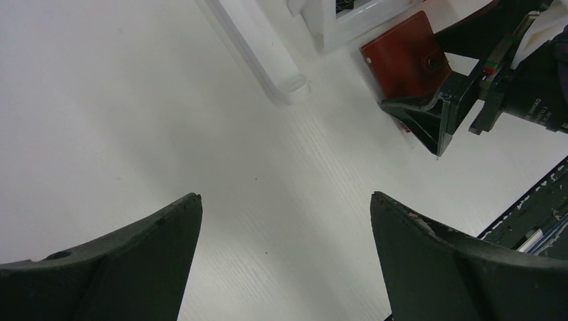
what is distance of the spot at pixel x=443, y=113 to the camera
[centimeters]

About 21.0 centimeters.

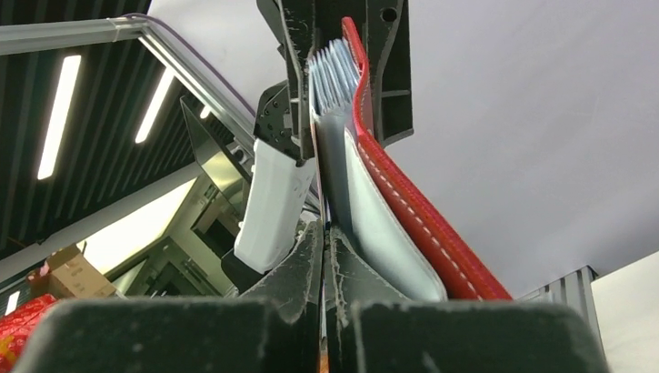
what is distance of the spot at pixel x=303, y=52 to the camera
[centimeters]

About 20.1 centimeters.

